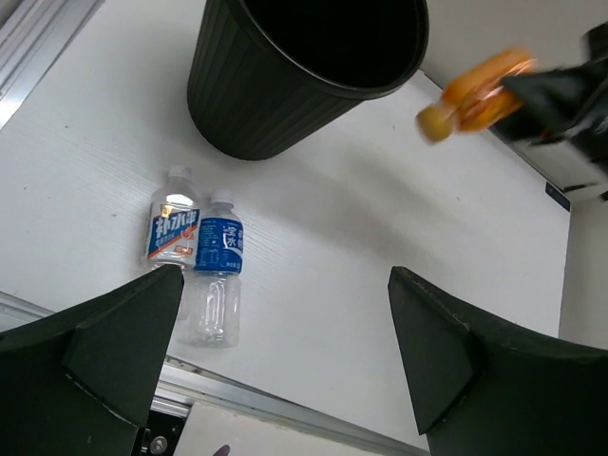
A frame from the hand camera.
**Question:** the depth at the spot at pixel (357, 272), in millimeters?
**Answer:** About 636 millimeters

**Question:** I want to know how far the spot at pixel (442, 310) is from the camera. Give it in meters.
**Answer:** About 0.095 meters

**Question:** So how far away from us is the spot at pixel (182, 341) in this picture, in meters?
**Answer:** About 0.494 meters

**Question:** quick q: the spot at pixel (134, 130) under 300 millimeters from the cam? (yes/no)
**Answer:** No

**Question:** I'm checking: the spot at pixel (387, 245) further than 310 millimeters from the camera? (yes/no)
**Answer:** Yes

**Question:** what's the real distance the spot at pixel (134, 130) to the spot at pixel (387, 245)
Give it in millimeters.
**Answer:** About 451 millimeters

